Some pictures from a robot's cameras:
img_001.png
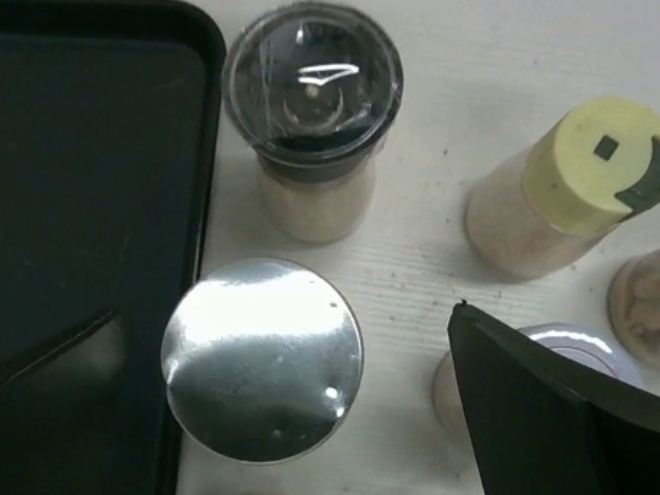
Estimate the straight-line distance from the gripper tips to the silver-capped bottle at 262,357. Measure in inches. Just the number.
0.6
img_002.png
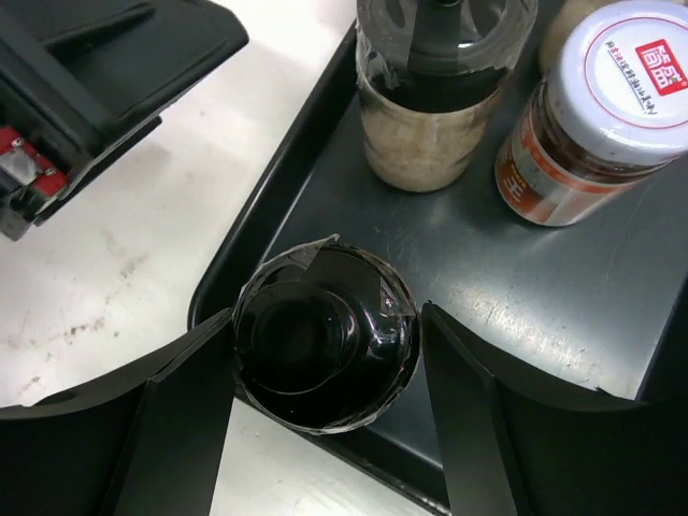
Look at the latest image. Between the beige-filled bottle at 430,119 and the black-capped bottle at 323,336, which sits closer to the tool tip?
black-capped bottle
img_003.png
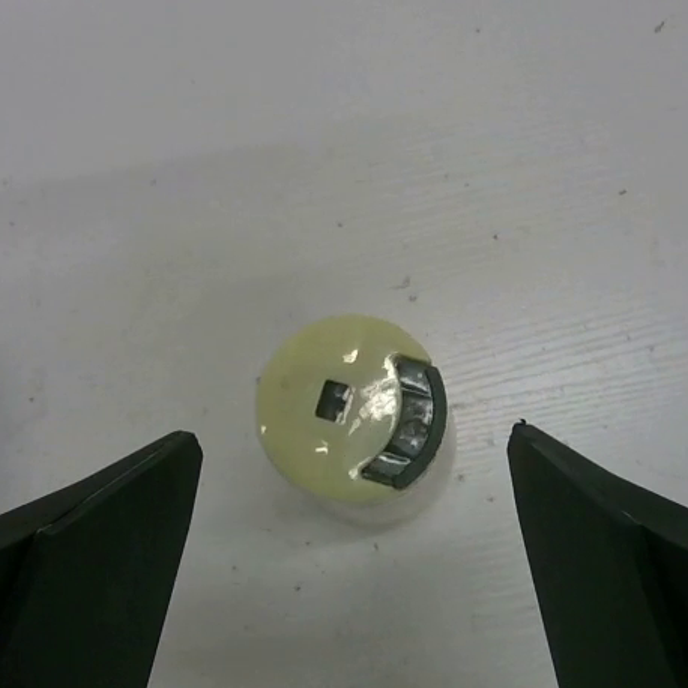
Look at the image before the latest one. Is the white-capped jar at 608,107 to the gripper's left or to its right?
right
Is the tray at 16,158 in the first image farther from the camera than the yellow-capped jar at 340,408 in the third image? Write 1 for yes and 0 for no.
1
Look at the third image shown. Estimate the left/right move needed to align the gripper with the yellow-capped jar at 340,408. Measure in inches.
left by 0.1
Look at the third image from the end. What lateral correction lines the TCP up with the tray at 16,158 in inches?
left by 6.5
